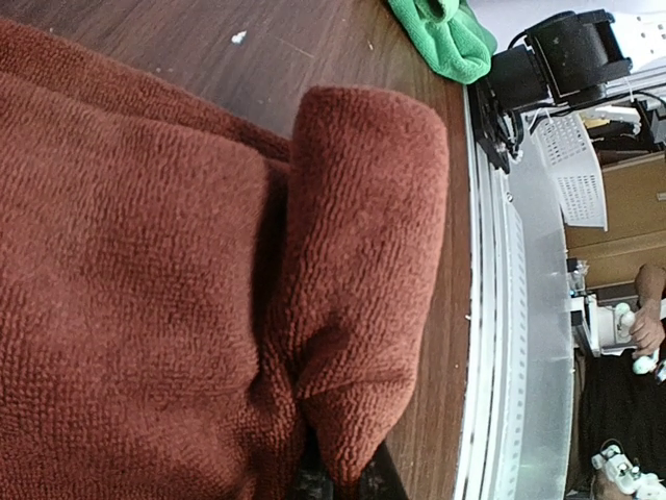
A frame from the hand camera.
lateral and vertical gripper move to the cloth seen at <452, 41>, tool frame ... right 8 centimeters, then up 15 centimeters
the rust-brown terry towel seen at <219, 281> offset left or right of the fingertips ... left 3 centimeters
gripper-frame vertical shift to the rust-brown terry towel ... up 5 centimeters
